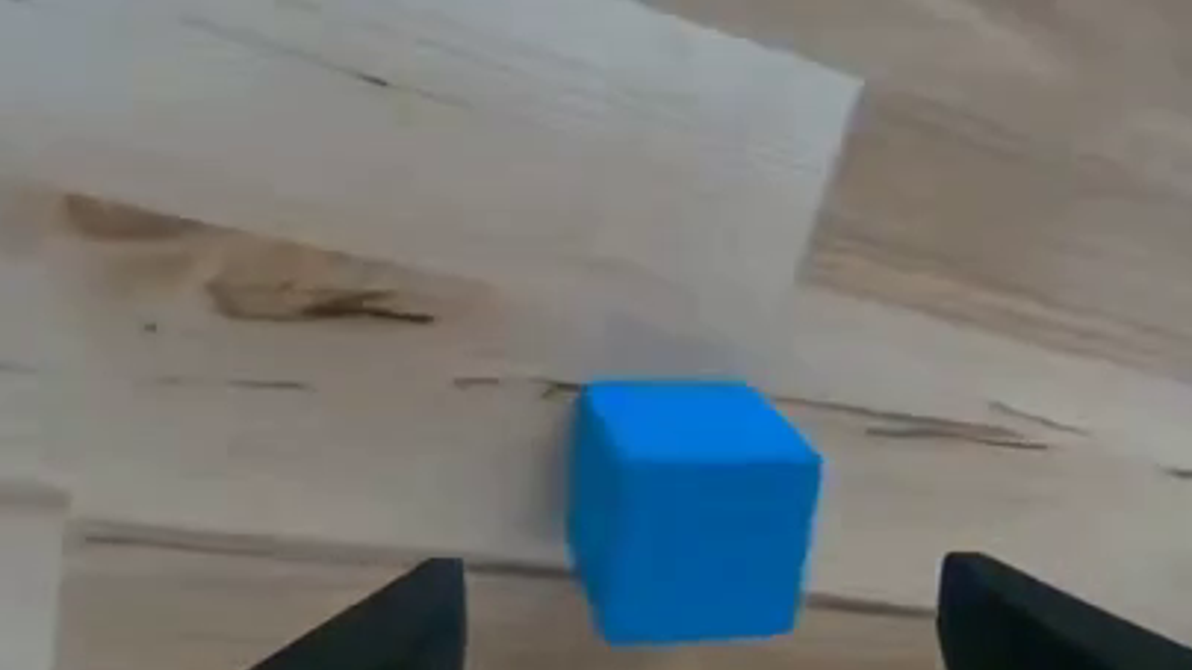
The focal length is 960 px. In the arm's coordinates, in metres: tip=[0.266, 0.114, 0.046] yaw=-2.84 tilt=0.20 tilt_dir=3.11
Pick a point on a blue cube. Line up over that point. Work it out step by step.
Blue cube: pixel (688, 506)
Spot straight below the gripper: (660, 487)
Error right in the image ≈ 0.004 m
Error up in the image ≈ -0.003 m
Image right, in the arm's axes = (cos(yaw), sin(yaw)) = (cos(-2.84), sin(-2.84)) = (-0.955, -0.297)
Image up, in the arm's axes = (-sin(yaw), cos(yaw)) = (0.297, -0.955)
Move = error right * image right + error up * image up = 0.004 * (-0.955, -0.297) + (-0.003) * (0.297, -0.955) = (-0.005, 0.002) m
Goal = tip + move = (0.266, 0.114) + (-0.005, 0.002) = (0.261, 0.116) m
Distance to move = sqrt((-0.005)^2 + 0.002^2) = 0.005 m
Lined up already (within 0.02 m)? 0.005 < 0.02, so yes
